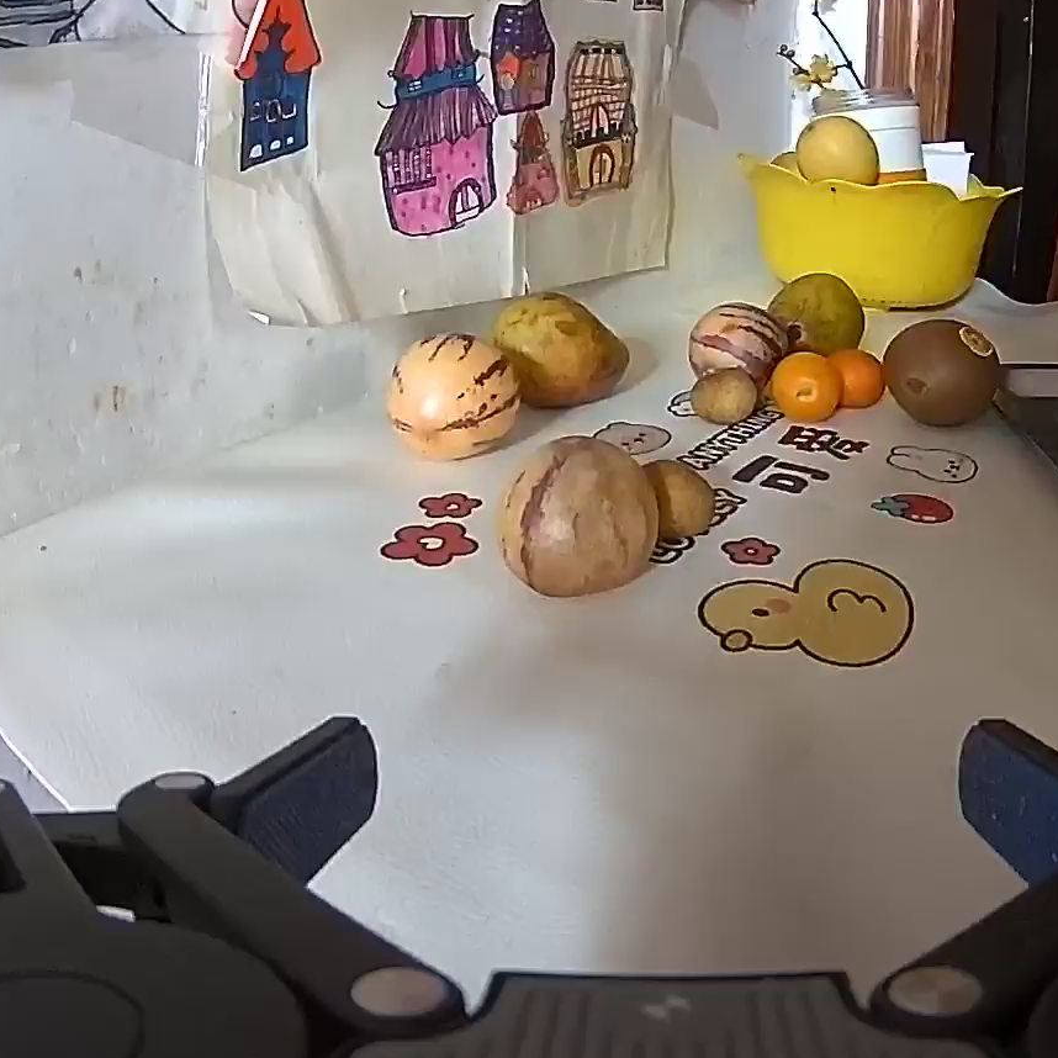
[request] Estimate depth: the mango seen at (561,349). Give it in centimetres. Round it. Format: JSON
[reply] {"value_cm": 40}
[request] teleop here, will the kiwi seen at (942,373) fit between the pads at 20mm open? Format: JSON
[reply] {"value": false}
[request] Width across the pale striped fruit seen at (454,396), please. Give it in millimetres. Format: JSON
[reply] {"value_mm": 51}
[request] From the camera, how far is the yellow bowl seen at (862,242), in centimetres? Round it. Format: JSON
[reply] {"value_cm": 60}
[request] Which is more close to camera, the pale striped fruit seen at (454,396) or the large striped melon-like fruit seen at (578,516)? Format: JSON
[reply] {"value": "large striped melon-like fruit"}
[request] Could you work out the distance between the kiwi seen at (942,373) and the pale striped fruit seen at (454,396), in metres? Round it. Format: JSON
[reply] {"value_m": 0.22}
